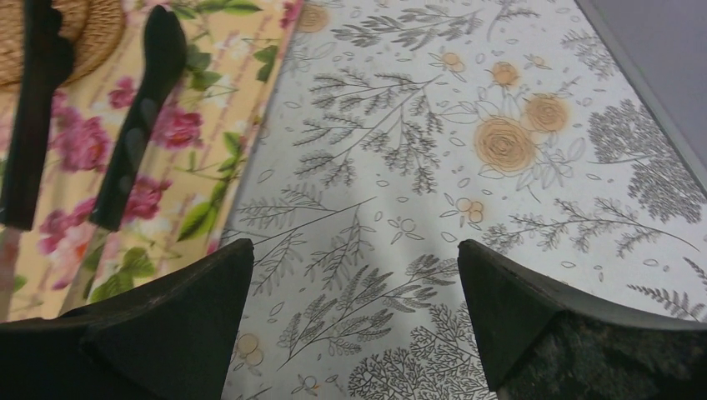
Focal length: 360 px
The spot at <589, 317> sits 7.1 cm from the camera.
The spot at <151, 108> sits 18.7 cm from the camera.
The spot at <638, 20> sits 28.1 cm from the camera.
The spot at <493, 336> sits 11.1 cm from the camera.
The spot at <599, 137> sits 23.7 cm from the camera.
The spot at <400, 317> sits 19.1 cm from the camera.
